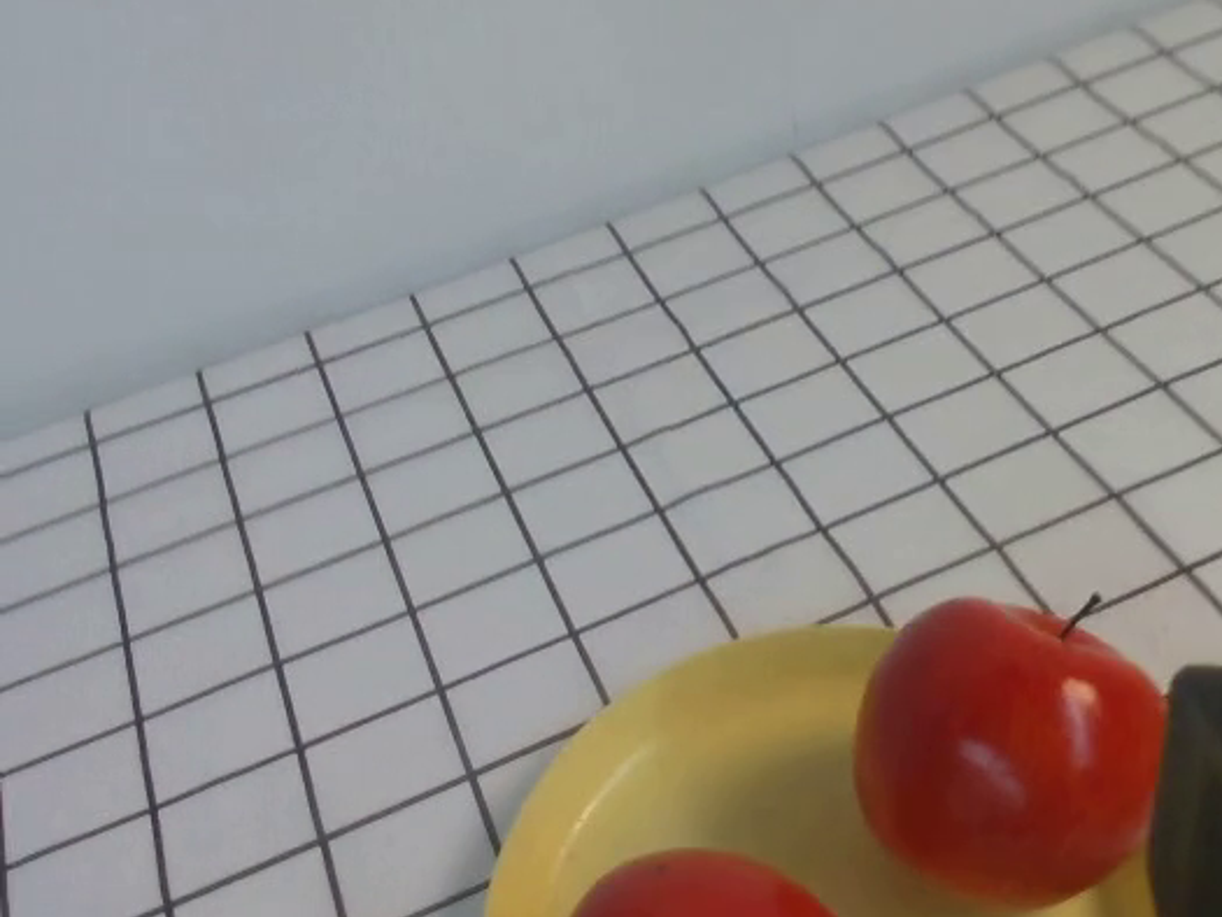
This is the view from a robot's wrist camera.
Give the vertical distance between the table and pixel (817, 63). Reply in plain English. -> It's 4.2 cm up.
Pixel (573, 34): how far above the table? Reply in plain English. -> It's 9.6 cm up.
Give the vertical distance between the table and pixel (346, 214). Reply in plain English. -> It's 5.2 cm up.
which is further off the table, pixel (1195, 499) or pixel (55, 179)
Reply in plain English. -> It's pixel (55, 179).
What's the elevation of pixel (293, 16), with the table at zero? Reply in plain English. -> It's 14.0 cm up.
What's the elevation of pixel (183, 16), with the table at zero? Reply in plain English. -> Its height is 15.3 cm.
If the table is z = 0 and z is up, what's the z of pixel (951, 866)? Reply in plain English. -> It's 4.7 cm up.
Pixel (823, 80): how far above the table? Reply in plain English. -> Its height is 3.3 cm.
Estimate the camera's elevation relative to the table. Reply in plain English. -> It's 36.4 cm up.
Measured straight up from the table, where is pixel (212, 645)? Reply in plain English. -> Its height is 0.0 cm.
